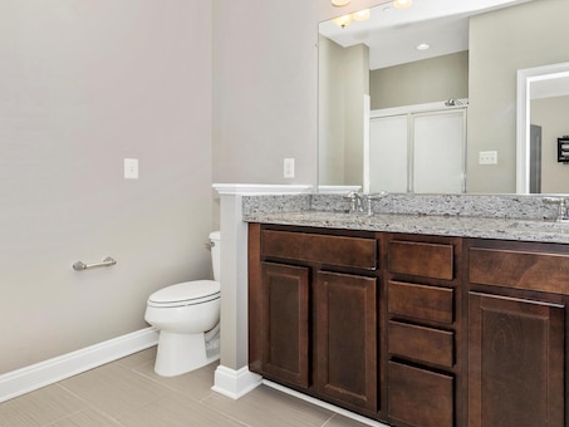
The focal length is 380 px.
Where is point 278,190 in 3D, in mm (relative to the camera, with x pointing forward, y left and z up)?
(2111, 25, 130)

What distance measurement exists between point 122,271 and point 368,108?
1.75m

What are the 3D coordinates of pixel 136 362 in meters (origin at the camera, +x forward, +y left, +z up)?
(2.38, 0.84, -0.85)

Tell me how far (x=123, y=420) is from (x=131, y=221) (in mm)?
1112

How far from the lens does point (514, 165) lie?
1627mm

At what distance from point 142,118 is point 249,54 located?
2.65ft

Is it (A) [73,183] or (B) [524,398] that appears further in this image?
(A) [73,183]

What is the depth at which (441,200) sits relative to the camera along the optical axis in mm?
1828

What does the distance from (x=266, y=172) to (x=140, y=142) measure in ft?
2.60

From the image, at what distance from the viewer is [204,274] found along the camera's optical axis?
2894 millimetres

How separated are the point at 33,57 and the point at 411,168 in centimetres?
198

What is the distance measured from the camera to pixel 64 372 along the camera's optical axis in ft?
7.28

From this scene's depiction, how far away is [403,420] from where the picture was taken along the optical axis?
55.5 inches

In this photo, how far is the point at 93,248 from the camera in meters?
2.32

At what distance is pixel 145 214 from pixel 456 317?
196 centimetres

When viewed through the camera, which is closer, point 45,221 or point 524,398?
point 524,398

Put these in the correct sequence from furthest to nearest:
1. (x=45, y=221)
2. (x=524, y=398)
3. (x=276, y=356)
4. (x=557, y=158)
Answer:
1. (x=45, y=221)
2. (x=276, y=356)
3. (x=557, y=158)
4. (x=524, y=398)

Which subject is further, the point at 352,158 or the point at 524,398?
the point at 352,158

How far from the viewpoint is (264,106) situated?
2547 millimetres

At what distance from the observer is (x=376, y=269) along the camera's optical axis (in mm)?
1450

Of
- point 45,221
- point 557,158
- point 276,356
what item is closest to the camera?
point 557,158

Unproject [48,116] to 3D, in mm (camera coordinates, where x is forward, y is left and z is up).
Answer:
(2114, 1191, 504)

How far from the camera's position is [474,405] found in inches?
48.6
